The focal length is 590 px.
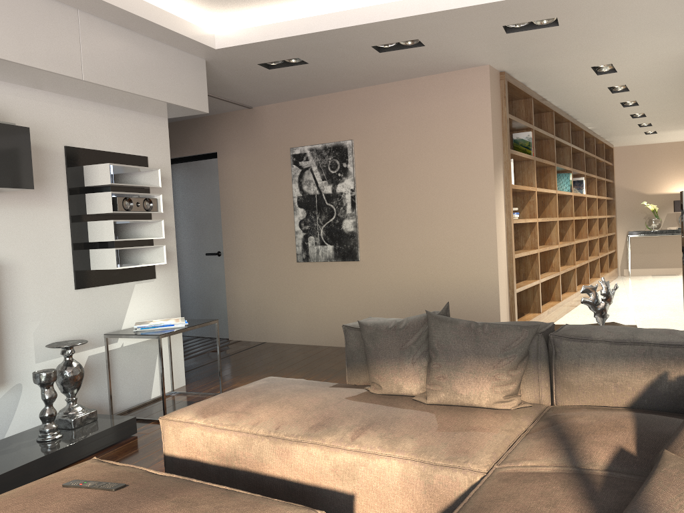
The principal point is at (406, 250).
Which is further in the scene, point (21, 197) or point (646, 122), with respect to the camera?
point (646, 122)

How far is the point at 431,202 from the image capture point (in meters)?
5.30

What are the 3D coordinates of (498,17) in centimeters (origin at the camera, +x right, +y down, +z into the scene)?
(60, -152, 384)

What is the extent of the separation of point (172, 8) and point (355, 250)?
2619 millimetres

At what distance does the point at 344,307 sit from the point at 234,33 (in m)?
2.74

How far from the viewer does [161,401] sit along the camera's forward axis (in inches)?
166

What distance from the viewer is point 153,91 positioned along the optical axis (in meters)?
3.90

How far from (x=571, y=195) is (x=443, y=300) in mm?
3241

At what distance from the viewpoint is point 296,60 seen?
4614 mm

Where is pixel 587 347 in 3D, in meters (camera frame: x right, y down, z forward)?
(0.74, 0.40, 2.42)

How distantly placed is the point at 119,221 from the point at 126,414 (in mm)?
1298

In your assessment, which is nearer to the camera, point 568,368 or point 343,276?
point 568,368

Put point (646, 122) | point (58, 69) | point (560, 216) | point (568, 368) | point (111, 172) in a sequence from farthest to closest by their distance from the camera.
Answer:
1. point (646, 122)
2. point (560, 216)
3. point (111, 172)
4. point (58, 69)
5. point (568, 368)

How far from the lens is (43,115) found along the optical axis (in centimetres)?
355

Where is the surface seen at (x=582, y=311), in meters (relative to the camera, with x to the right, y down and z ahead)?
(2.18, 0.76, 7.31)

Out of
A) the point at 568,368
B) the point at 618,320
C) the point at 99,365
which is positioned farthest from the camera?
the point at 618,320

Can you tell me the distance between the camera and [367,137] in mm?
5573

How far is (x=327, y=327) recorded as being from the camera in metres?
5.92

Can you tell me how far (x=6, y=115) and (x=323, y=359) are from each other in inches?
121

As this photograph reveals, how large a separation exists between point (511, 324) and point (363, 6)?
254cm

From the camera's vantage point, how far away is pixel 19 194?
338cm

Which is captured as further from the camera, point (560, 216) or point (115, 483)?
point (560, 216)

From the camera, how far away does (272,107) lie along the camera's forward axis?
608 cm
